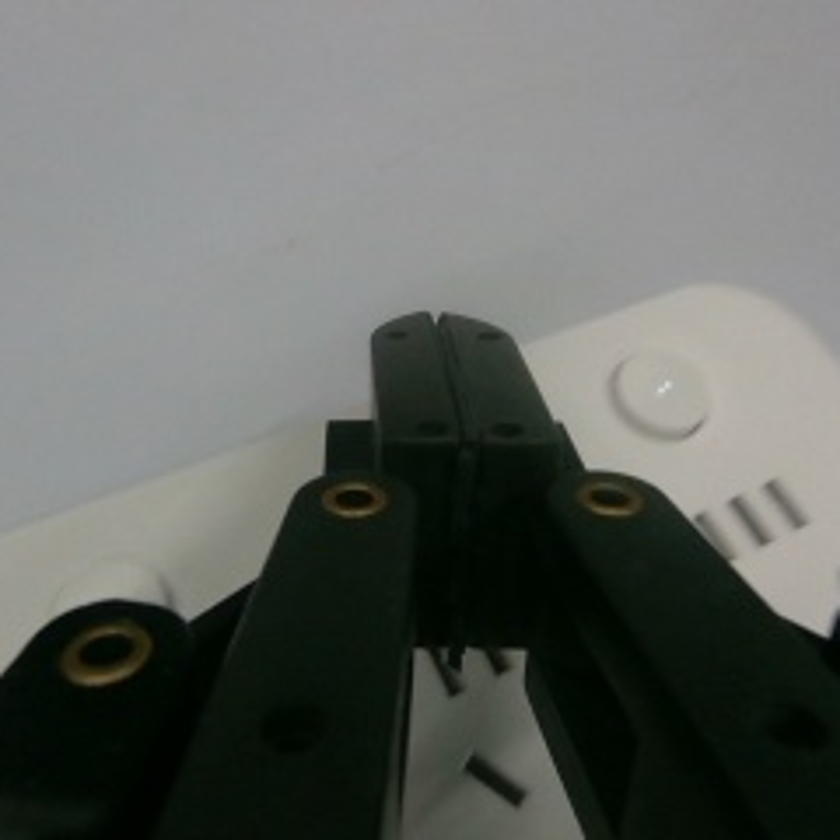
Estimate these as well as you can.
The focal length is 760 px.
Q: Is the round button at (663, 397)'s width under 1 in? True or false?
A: true
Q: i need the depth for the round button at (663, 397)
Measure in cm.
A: Around 11.7 cm.
